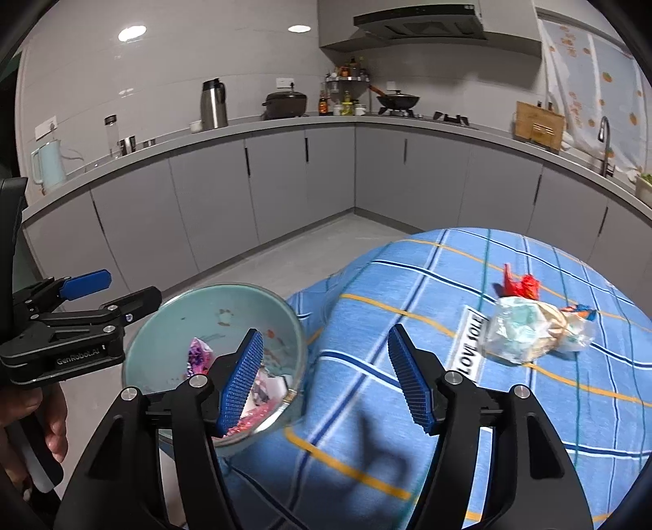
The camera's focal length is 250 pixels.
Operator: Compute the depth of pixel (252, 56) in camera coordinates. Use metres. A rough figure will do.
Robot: 1.30 m
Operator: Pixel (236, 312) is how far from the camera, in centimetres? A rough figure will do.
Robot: 34 cm
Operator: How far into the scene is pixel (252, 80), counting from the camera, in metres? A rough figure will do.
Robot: 1.41 m
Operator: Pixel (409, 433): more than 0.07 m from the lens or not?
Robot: yes
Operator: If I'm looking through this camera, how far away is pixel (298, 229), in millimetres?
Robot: 1610 mm
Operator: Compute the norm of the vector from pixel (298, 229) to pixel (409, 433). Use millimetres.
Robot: 1528 mm
